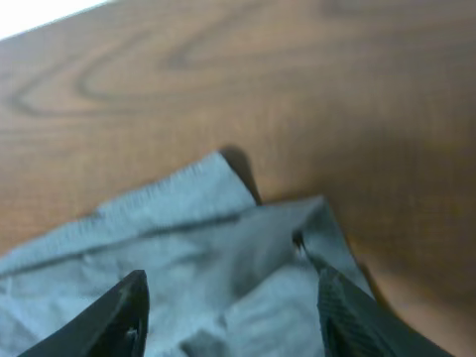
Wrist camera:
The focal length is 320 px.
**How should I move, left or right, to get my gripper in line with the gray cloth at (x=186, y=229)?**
Going by the photo, left.

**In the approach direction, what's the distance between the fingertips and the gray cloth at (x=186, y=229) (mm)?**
About 115 millimeters, forward only.

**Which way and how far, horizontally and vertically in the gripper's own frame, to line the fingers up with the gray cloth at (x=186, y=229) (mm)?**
The gripper should go 31 millimeters left and 54 millimeters down.

